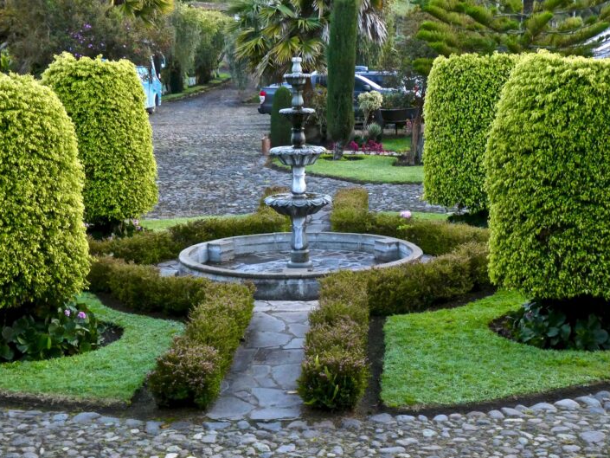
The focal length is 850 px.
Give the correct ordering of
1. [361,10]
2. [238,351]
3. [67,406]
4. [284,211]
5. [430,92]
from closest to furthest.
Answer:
1. [67,406]
2. [238,351]
3. [284,211]
4. [430,92]
5. [361,10]

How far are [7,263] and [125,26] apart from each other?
51.8 feet

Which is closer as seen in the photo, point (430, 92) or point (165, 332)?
point (165, 332)

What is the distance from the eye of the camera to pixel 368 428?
5.63 meters

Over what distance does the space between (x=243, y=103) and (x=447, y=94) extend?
1237 inches

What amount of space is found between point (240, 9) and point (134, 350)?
878 inches

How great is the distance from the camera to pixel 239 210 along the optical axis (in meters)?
14.8

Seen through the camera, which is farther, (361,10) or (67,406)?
(361,10)

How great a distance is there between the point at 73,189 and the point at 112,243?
9.52ft

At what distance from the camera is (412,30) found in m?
23.5

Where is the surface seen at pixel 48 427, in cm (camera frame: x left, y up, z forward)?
(171, -132, 567)

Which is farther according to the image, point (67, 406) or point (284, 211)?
point (284, 211)

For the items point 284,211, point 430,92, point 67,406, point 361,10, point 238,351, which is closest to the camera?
point 67,406

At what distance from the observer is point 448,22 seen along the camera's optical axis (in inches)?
612

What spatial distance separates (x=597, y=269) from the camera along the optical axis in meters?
6.74

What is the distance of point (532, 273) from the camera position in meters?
6.95

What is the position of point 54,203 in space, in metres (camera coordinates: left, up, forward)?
(2.02, 0.20, 6.88)

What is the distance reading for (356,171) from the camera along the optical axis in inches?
752

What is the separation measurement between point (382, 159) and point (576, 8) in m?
8.10

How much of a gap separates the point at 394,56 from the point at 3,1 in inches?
446

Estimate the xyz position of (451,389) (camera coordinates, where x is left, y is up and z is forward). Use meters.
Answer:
(-1.07, -1.17, 6.23)

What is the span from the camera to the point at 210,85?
55622 mm

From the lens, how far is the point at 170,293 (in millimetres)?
8179
